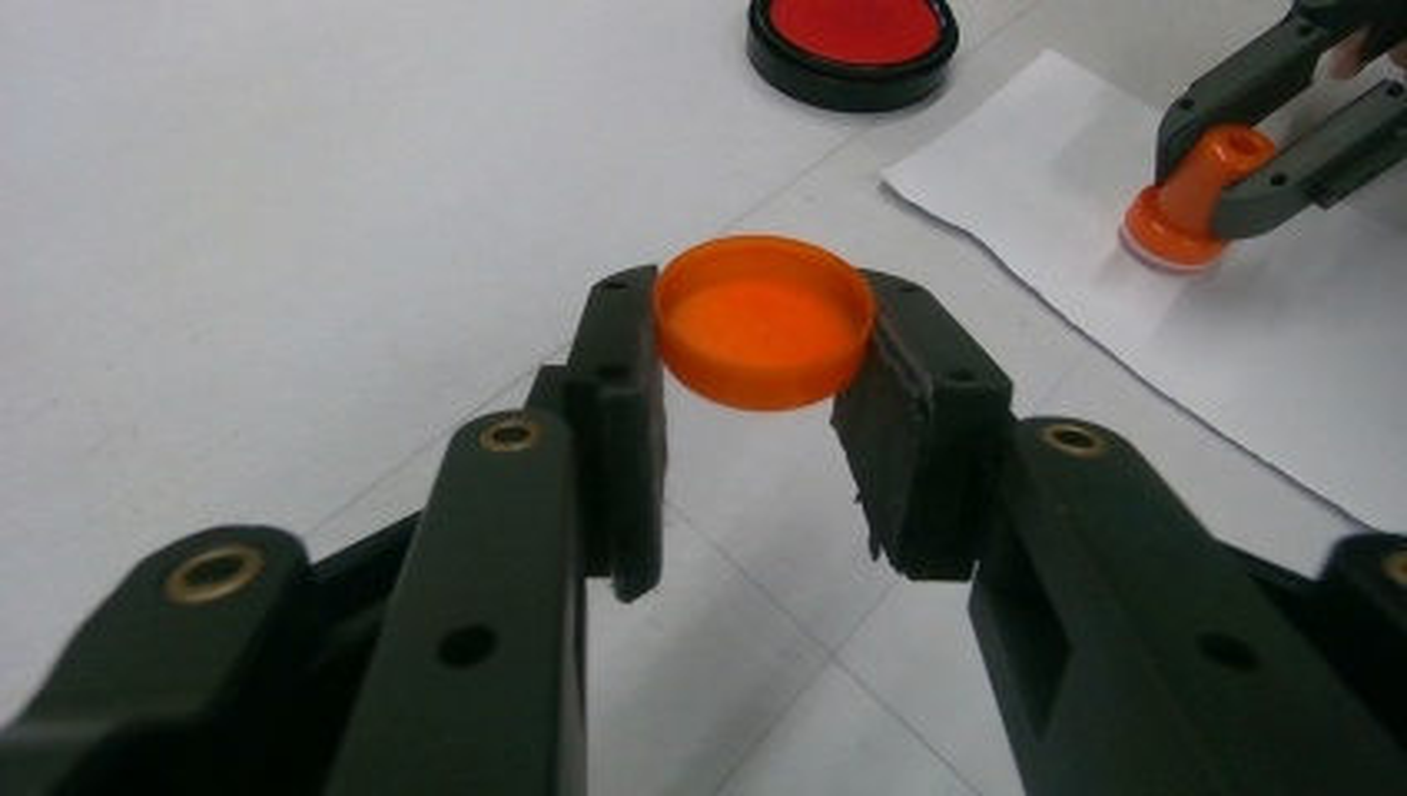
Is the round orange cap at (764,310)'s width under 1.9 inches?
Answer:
Yes.
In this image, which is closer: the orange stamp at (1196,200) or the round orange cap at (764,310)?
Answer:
round orange cap
